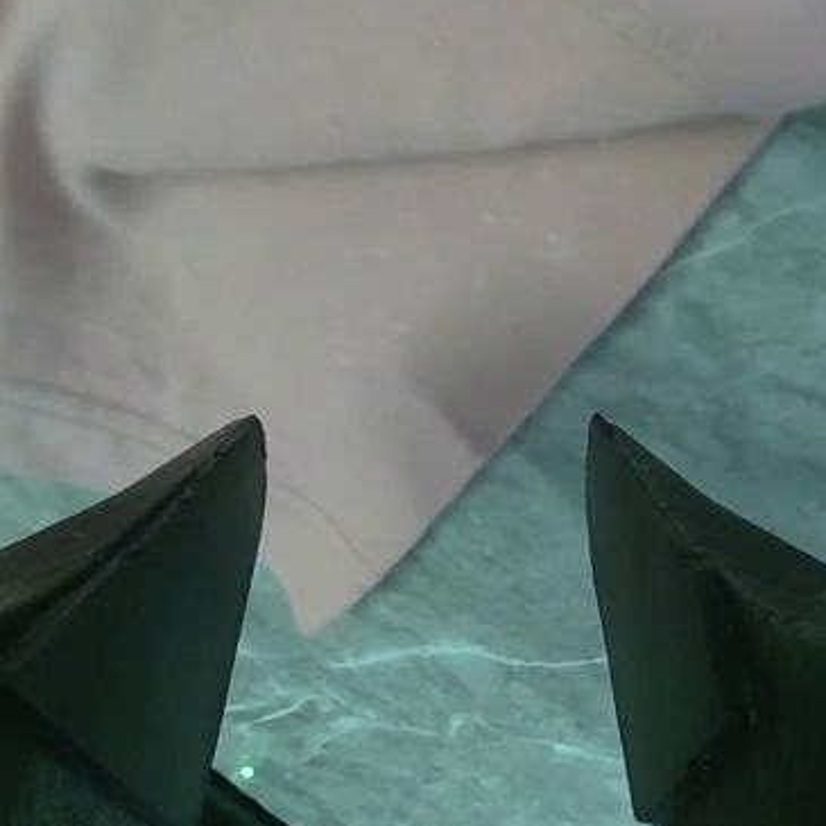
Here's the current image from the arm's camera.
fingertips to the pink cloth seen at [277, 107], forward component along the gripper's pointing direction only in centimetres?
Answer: 4.1 centimetres
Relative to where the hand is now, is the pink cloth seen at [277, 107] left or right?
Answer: left
